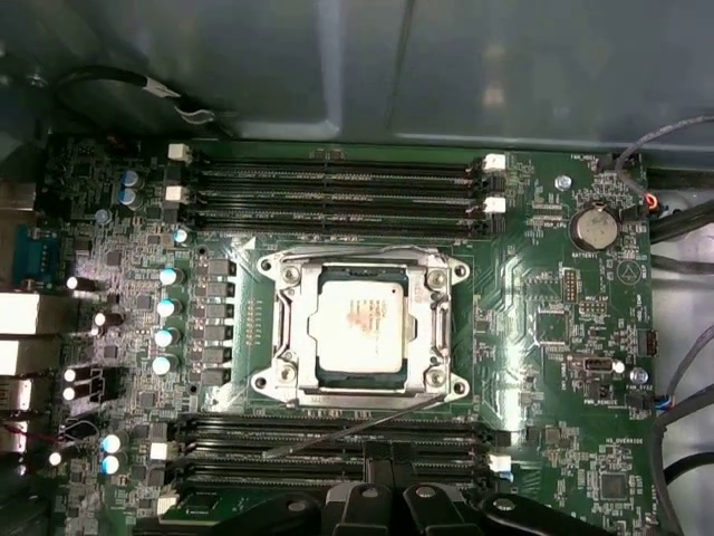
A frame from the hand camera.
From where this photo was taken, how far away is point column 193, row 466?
Its depth is about 20.1 centimetres.
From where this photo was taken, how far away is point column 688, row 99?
Its depth is about 17.3 centimetres.
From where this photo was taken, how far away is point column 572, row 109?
Its depth is about 18.5 centimetres.
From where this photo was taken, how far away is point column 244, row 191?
Its depth is about 21.6 centimetres.
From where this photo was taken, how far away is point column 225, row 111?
Its depth is about 20.4 centimetres.
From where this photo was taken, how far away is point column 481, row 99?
Its depth is about 18.0 centimetres.
